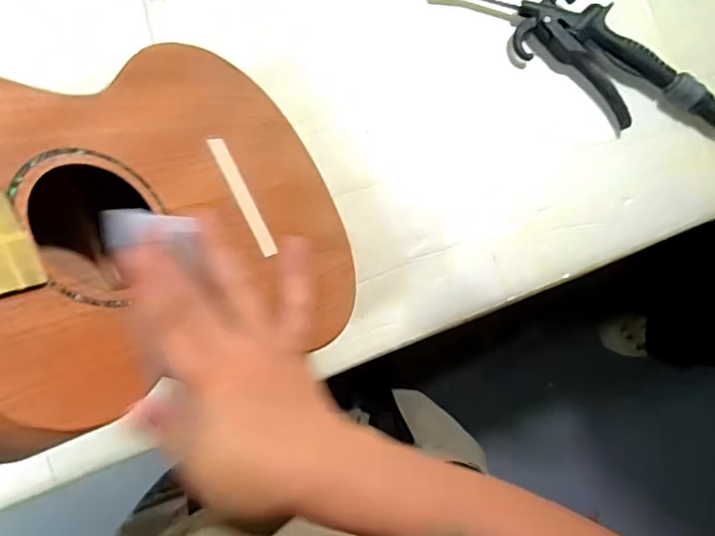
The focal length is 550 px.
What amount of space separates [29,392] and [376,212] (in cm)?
33.8

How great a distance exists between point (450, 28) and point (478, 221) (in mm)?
194

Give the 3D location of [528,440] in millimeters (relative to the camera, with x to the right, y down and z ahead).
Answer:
(398, 400, 1327)

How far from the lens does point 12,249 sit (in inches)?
8.96

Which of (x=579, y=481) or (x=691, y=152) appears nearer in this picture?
(x=691, y=152)

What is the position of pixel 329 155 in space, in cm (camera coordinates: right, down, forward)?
(-2.7, -10.6, 50.6)

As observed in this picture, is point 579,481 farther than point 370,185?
Yes

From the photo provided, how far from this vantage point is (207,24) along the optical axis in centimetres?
49.4

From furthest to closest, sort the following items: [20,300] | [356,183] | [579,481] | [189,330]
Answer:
[579,481]
[356,183]
[189,330]
[20,300]

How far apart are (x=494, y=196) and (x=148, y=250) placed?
13.73 inches

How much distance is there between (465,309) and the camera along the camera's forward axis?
0.51 metres

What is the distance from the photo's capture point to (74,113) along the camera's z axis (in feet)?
0.92

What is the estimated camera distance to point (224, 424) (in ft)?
0.84

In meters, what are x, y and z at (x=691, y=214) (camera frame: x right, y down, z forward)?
(0.331, -0.054, 0.550)

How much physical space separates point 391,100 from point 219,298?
0.31 meters

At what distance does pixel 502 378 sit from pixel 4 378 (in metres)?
1.26

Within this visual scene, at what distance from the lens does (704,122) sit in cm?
54.5

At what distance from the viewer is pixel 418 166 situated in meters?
0.52

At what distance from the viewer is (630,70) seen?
0.54 m

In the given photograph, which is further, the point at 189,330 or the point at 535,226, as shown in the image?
the point at 535,226

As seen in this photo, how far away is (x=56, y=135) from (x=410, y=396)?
1.385 ft

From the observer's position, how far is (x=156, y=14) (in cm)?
48.7

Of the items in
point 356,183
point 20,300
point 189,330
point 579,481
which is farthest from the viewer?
point 579,481
